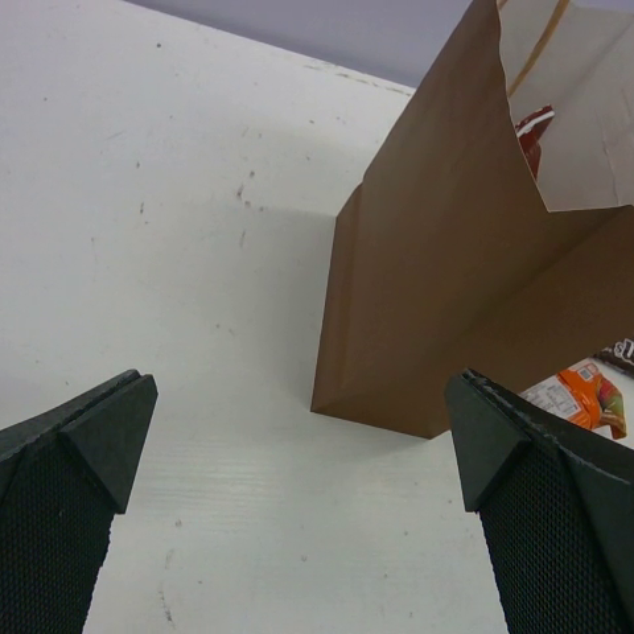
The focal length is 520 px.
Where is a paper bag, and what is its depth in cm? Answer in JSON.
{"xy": [468, 263], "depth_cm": 24.9}
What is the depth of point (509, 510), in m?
0.106
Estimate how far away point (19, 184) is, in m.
0.421
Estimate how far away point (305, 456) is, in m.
0.405
